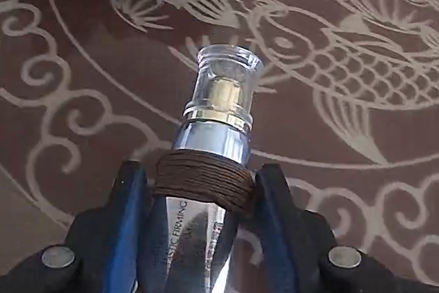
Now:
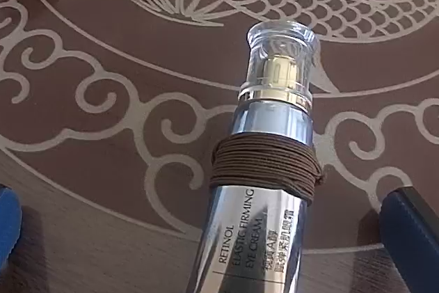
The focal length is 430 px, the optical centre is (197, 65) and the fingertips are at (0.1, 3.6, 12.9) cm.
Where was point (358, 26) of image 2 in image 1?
[403, 91]
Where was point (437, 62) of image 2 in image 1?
out of view
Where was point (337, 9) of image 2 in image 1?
[383, 73]
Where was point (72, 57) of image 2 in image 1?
[124, 123]
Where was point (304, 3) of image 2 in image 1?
[352, 67]
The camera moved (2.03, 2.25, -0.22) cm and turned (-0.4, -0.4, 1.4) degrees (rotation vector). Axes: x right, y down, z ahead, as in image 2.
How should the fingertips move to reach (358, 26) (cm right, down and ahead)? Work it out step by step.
Match in image 1: (403, 91)
Lens distortion: too large to triangulate
Depth ≈ 15.7 cm
Right of the camera ≈ 6.2 cm
Down from the camera ≈ -1.5 cm
From the fingertips = (right, down, depth) - fingertips = (6.2, -1.5, 15.7) - (0.1, 3.6, 12.9) = (6.1, -5.1, 2.8) cm
Between the fingers? no
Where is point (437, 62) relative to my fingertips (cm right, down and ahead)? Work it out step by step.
Match in image 1: out of view, so can't triangulate
Depth ≈ 14.7 cm
Right of the camera ≈ 9.3 cm
Down from the camera ≈ -0.1 cm
From the fingertips = (right, down, depth) - fingertips = (9.3, -0.1, 14.7) - (0.1, 3.6, 12.9) = (9.2, -3.7, 1.8) cm
Between the fingers? no
